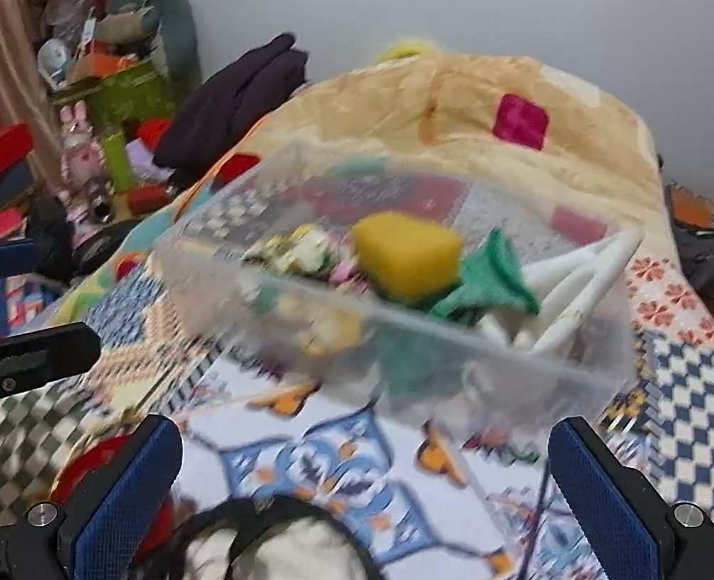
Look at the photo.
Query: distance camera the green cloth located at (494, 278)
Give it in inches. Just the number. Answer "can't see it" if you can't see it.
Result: 9.1
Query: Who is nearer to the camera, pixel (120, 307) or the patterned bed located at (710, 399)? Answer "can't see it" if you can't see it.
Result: patterned bed located at (710, 399)
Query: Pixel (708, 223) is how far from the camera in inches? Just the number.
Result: 39.7
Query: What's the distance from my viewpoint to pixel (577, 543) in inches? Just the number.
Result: 6.7
